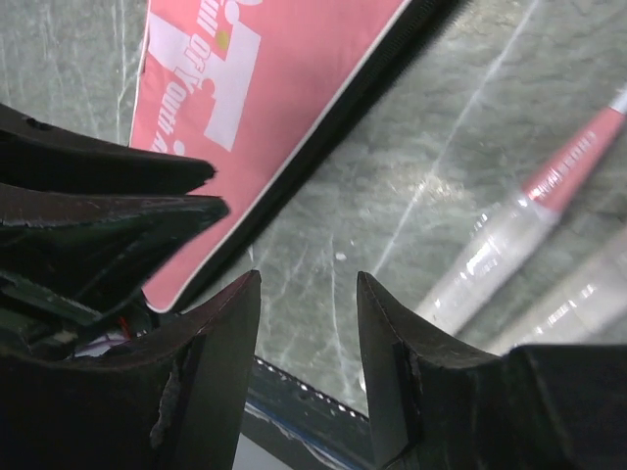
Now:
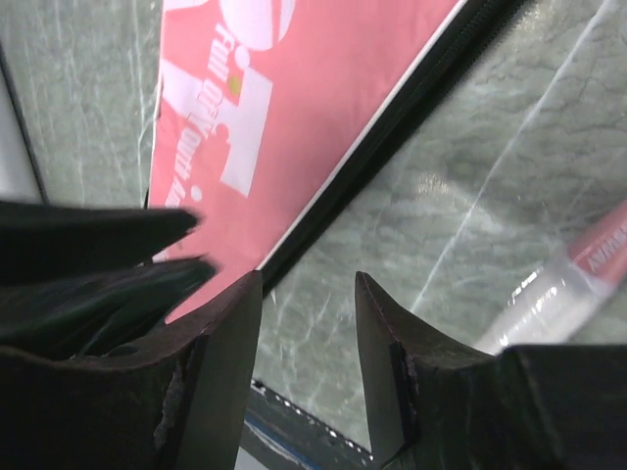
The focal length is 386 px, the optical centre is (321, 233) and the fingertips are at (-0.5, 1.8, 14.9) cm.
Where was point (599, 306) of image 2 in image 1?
[546, 233]
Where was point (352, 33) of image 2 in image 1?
out of view
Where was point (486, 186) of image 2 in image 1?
[453, 135]
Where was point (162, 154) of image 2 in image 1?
[145, 109]
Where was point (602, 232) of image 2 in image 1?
[550, 167]
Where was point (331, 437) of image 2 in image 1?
[302, 391]
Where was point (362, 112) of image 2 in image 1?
[345, 64]
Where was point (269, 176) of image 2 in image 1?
[253, 130]
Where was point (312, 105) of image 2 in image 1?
[297, 58]
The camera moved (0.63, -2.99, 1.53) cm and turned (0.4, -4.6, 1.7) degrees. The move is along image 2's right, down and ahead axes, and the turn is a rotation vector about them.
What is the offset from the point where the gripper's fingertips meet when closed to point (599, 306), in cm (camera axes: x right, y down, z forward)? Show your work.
Same point in image 1: (546, 233)
Lens distortion: small
Corrected for the turn = (546, 233) rotated by (-0.4, 4.6, -1.7) degrees = (590, 228)
Parallax in y = 228 - 306 = -78 px
Pixels from centre = 228 - 233 = -5 px
Depth = (focal length × move down - pixels from centre × move ahead) / parallax = (386 × (-2.99) - (-5) × 1.53) / (-78) = (-1154.14 - (-7.65)) / (-78) = -1146.49 / (-78) = 14.7 cm
Right of the camera ≈ 10.8 cm
Down from the camera ≈ 2.8 cm
Offset = (right, down, depth) - fingertips = (10.8, 2.8, 14.7) - (-0.5, 1.8, 14.9) = (11.3, 1.0, -0.2) cm
Would the fingertips close on that exact spot? no
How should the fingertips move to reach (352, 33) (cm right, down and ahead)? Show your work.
Same point in image 1: out of view, so can't triangulate
Depth by eye ≈ 18.2 cm
Right of the camera = (x - centre x) × depth / focal length = (352 - 321) × 18.2 / 386 = 1.5 cm
Down from the camera = (y - centre y) × depth / focal length = (33 - 233) × 18.2 / 386 = -9.4 cm
Offset = (right, down, depth) - fingertips = (1.5, -9.4, 18.2) - (-0.5, 1.8, 14.9) = (2.0, -11.2, 3.3) cm
Would the fingertips close on that exact spot? no
